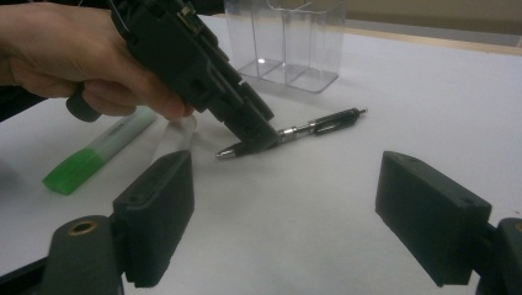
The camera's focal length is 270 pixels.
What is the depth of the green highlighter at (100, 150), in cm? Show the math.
Real size ~ 2.1 cm
Edge pixels: (93, 141), (108, 159)
Apparent size = sqrt((108 - 93)**2 + (159 - 141)**2) = 23 px
Distance from the camera = focal length * real size / apparent size = 270 * 2.1 / 23 = 24.7 cm
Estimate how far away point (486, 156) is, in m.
0.207
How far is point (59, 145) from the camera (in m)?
0.268
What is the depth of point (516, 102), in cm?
25.8
